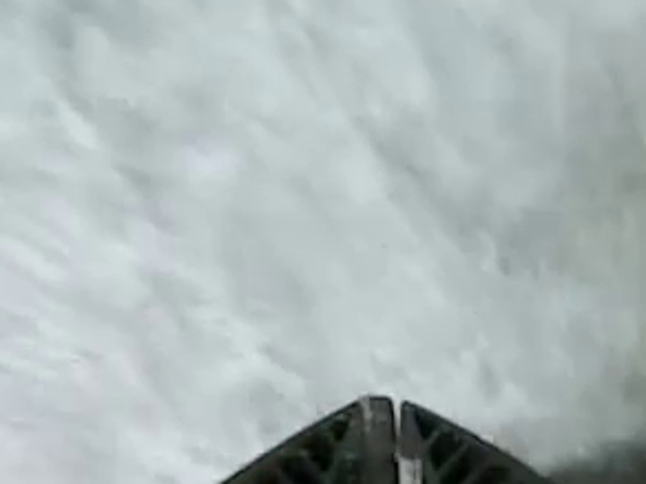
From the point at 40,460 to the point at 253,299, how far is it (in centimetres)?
4.6

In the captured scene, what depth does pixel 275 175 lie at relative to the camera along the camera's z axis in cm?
16.4

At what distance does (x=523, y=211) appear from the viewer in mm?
165

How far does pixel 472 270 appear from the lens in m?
0.167

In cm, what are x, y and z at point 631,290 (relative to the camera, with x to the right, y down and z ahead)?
(5.3, 0.8, 16.7)

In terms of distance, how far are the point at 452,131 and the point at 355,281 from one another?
30 mm

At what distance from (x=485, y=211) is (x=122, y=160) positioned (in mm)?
59

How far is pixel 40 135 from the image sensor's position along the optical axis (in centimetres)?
16.3

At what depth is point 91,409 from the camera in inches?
6.88

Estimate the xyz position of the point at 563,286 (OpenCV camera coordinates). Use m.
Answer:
(0.041, 0.007, 0.167)

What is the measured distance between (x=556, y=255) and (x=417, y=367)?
31 mm

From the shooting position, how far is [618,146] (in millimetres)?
162

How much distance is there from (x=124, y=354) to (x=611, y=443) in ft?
0.282

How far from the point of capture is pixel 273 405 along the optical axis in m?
0.174

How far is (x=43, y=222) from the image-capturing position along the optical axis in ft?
0.547

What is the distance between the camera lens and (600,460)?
17.6cm

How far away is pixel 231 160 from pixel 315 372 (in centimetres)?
3.9

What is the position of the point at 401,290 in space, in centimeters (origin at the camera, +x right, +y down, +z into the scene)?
(1.3, 0.8, 16.9)
